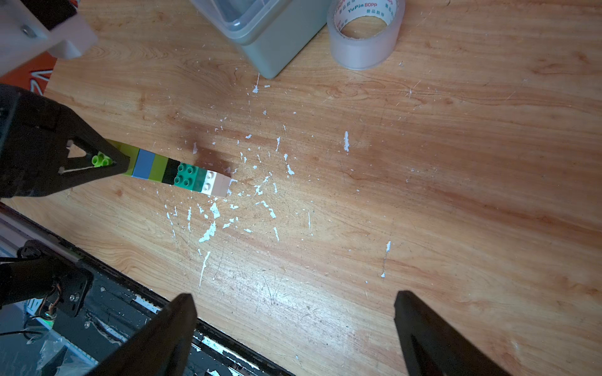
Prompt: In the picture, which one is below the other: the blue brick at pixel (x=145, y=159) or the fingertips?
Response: The fingertips appear below the blue brick at pixel (x=145, y=159) in the picture.

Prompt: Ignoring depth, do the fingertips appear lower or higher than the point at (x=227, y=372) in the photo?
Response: In the photo, the fingertips appear higher than the point at (x=227, y=372).

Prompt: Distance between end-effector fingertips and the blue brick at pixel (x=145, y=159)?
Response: From the fingertips, the distance to the blue brick at pixel (x=145, y=159) comes to 253 millimetres.

